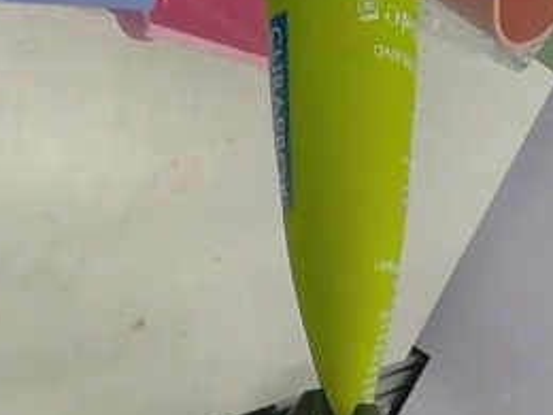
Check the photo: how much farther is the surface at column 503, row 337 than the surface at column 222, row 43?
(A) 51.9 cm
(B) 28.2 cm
A
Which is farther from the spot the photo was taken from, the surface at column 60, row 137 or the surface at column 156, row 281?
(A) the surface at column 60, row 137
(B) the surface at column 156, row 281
B
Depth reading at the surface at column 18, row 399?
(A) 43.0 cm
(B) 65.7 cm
A
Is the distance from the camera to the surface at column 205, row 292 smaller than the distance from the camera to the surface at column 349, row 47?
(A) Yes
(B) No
B
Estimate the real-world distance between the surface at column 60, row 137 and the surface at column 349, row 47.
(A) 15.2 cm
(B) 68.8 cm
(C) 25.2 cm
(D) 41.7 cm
C
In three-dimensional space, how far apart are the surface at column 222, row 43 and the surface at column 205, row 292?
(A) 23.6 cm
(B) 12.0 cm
A
